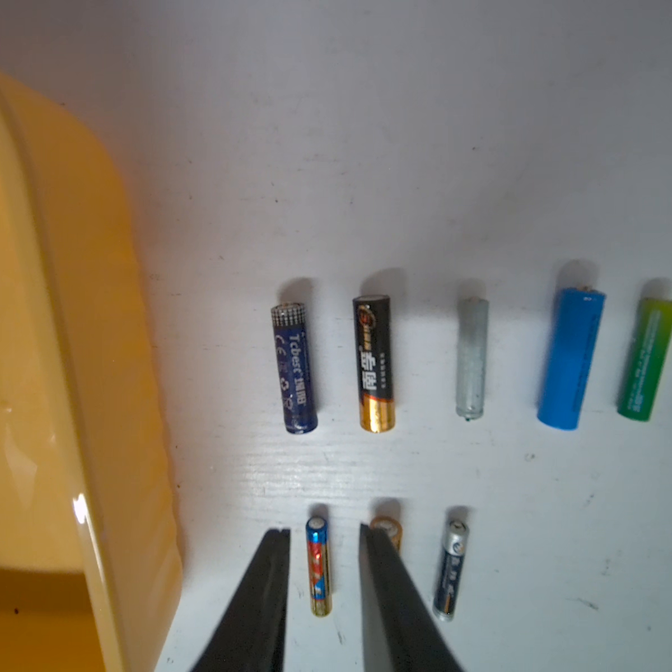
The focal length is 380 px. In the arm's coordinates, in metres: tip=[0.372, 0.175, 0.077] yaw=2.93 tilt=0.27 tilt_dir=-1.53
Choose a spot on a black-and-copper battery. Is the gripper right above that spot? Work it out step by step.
Black-and-copper battery: pixel (369, 306)
Spot straight below the gripper: (331, 429)
Gap right in the picture ≈ 0.014 m
Gap up in the picture ≈ 0.051 m
Picture right, in the arm's axes = (cos(yaw), sin(yaw)) = (cos(2.93), sin(2.93)) = (-0.978, 0.210)
Picture up, in the arm's axes = (-sin(yaw), cos(yaw)) = (-0.210, -0.978)
Move = gap right × picture right + gap up × picture up = 0.014 × (-0.978, 0.210) + 0.051 × (-0.210, -0.978) = (-0.024, -0.047) m
Goal = tip + move = (0.372, 0.175) + (-0.024, -0.047) = (0.348, 0.128) m
Distance to move = √((-0.024)² + (-0.047)²) = 0.053 m
Lined up (within 0.02 m)? 0.053 ≥ 0.02, so no
